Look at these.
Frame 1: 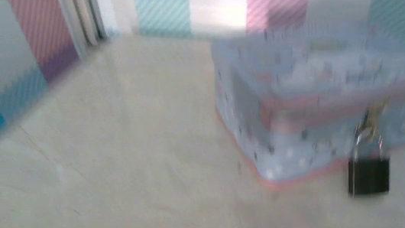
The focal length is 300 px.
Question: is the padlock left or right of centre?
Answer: right

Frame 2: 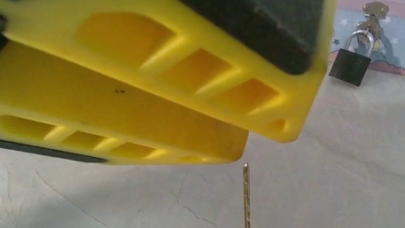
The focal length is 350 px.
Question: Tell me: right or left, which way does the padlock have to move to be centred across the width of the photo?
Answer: left

